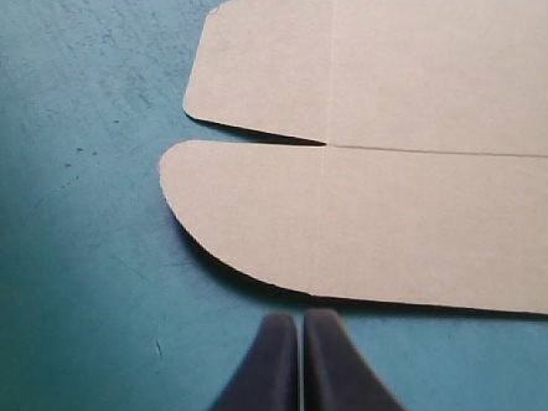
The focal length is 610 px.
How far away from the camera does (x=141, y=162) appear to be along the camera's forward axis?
0.372 meters

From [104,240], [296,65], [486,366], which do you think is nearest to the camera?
[486,366]

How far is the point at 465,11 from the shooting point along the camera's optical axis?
0.433 m

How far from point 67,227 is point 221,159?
0.094 meters

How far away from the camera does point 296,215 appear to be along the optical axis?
1.105 ft

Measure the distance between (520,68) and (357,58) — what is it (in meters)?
0.105

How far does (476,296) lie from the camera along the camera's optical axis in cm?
29.8

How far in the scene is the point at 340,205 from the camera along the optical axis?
13.32 inches

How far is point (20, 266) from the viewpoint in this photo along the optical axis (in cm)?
33.4

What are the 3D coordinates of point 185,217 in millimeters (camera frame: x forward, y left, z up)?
(342, 49, -7)

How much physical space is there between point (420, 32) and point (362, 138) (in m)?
0.108

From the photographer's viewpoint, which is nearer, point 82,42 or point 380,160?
point 380,160

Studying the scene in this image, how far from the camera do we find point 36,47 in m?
0.450

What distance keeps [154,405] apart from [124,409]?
13 mm

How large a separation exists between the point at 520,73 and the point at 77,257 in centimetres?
29.1

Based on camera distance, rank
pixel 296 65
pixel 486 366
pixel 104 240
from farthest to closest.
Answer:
pixel 296 65, pixel 104 240, pixel 486 366

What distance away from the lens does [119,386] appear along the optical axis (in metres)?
0.287

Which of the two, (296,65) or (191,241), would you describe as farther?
(296,65)

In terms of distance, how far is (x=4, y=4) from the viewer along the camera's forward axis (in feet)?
1.600

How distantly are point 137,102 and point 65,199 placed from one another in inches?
3.32

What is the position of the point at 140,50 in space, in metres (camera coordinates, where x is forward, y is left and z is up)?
(0.439, 0.095, 0.110)

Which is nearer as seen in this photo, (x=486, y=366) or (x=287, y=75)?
(x=486, y=366)

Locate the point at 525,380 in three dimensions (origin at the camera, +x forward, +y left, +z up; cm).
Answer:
(27.1, -11.1, -7.7)
